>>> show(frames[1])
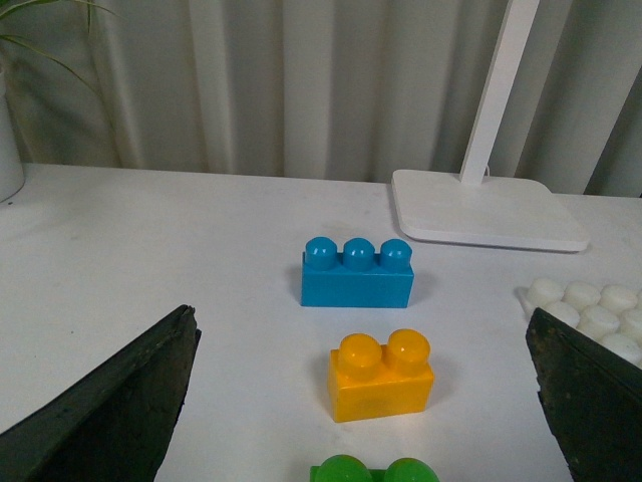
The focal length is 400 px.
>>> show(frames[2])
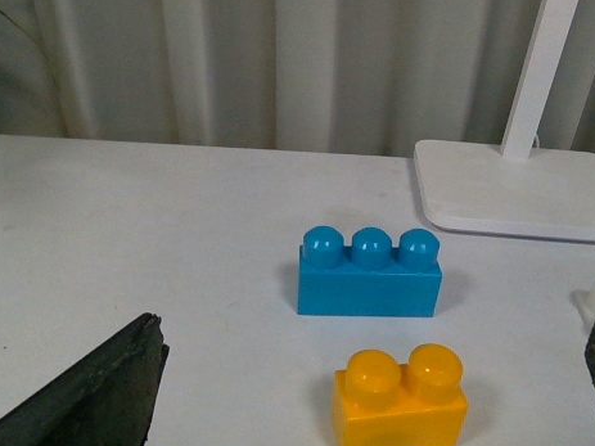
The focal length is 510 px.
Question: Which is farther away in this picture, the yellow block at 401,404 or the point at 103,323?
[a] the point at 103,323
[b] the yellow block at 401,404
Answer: [a]

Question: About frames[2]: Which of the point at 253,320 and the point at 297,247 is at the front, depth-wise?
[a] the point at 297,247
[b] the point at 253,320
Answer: [b]

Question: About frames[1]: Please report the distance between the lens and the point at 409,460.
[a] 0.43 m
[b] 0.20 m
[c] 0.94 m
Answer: [b]

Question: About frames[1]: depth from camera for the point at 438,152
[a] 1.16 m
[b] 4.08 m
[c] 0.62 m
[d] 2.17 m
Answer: [c]

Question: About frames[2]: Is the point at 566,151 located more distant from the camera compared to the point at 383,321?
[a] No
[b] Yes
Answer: [b]

